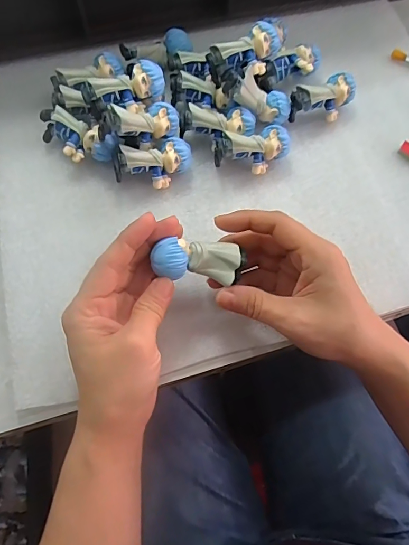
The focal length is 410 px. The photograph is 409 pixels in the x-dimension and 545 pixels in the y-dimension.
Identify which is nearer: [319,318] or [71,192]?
[319,318]

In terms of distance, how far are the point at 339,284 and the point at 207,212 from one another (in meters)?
0.128

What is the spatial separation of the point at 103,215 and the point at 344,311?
0.197 m

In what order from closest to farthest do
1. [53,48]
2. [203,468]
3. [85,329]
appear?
[85,329]
[53,48]
[203,468]

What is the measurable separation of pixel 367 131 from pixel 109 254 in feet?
0.867

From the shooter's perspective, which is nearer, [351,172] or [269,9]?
[351,172]

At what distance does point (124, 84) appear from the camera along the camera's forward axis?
1.026 ft

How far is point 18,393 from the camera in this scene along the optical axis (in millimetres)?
270

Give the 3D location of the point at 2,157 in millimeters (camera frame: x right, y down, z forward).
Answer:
(-168, -96, 340)

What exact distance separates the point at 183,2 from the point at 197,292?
0.897 ft

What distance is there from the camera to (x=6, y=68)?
0.374m

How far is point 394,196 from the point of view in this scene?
344 millimetres

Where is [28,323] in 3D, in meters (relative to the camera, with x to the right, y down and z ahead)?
(-0.124, 0.036, 0.288)

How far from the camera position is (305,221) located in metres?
0.335

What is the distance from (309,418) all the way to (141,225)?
0.316m

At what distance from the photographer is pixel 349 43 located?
39.6 cm

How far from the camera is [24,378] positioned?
10.80 inches

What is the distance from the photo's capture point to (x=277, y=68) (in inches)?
14.16

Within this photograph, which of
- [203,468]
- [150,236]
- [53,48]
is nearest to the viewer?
[150,236]

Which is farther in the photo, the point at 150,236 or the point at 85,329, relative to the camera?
the point at 150,236

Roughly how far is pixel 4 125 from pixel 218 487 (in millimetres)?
402

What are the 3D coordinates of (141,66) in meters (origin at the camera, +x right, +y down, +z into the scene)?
(-0.048, -0.157, 0.312)

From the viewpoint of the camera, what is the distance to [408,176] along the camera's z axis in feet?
1.152
